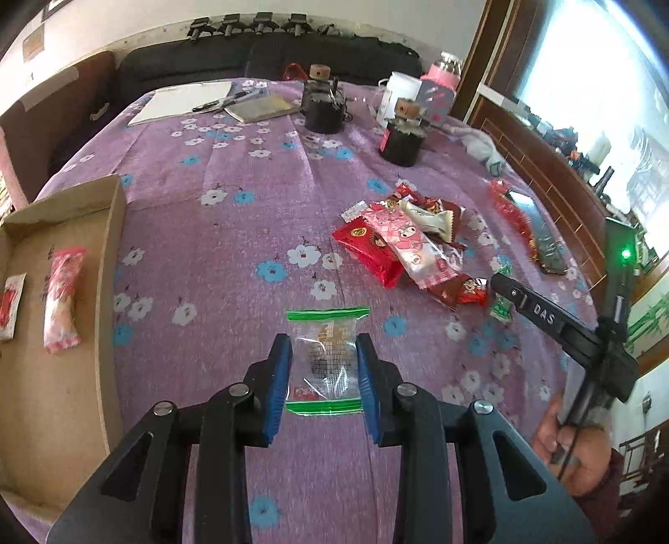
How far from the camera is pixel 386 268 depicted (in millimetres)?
203

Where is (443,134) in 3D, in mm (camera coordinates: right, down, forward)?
(251, -289, 433)

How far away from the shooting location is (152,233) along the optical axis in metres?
0.198

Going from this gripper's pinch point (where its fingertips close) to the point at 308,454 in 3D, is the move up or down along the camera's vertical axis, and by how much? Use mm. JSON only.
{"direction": "down", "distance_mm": 74}

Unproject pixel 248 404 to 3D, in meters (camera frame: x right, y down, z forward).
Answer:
(-0.023, 0.040, 0.070)

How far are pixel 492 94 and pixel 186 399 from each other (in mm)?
1535

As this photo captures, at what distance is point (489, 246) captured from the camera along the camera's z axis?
0.254 metres

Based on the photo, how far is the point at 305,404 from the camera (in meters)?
0.111

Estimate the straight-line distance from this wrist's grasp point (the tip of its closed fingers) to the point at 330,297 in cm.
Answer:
6.7

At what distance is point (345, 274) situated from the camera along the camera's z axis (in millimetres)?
209

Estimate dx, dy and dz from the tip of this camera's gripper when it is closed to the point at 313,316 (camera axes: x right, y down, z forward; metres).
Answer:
(-0.004, -0.013, 0.001)

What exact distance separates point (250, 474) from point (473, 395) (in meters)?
0.172

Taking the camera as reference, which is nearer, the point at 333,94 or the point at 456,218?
the point at 456,218

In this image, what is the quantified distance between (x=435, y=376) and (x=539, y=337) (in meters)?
0.162

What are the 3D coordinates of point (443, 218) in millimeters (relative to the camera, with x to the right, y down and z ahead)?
(123, -56, 236)

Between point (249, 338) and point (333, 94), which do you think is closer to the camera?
point (249, 338)

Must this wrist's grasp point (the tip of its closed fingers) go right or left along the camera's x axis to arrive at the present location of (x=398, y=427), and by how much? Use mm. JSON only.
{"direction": "right", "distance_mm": 23}

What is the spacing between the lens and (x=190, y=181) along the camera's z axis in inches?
9.54

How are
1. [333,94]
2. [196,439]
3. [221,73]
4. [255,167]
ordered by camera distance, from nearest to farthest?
1. [196,439]
2. [255,167]
3. [333,94]
4. [221,73]

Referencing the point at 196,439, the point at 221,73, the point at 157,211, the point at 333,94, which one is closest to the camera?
the point at 196,439

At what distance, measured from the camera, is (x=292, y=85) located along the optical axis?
0.462 metres

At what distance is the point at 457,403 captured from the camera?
15.9 cm

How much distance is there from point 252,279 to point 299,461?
0.437 feet

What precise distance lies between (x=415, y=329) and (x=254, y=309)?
12.4 cm

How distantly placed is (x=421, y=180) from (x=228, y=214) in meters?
0.248

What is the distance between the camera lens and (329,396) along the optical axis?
112 mm

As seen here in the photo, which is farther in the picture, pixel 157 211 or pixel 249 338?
pixel 157 211
